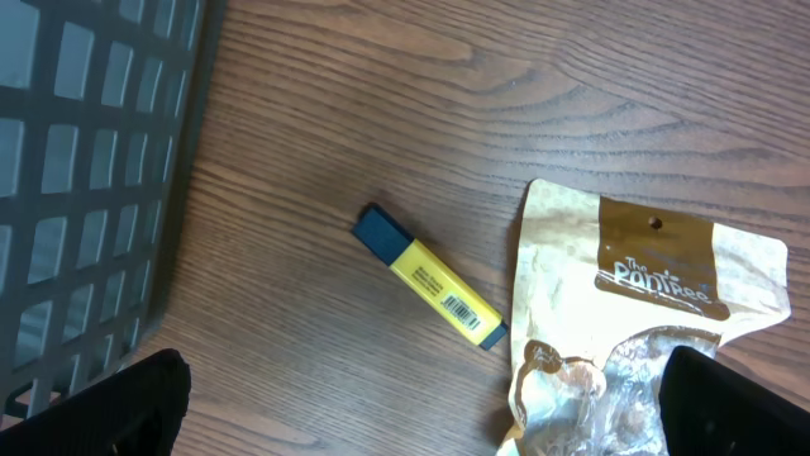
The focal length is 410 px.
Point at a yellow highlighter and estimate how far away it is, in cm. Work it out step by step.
Pixel: (389, 241)
Edge pixels: (361, 216), (497, 339)
Size in the image = √((497 - 361)² + (339 - 216)²) = 183 px
Real size ≈ 11.4 cm
Distance from the camera = focal length × real size / size in the image = 410 × 11.4 / 183 = 25.5 cm
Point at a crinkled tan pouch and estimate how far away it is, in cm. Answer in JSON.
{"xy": [646, 280], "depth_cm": 22.5}
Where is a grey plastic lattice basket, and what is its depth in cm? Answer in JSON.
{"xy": [103, 57], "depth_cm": 15.7}
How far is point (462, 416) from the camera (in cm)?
28.2
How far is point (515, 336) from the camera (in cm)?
25.5
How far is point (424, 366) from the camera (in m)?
0.279
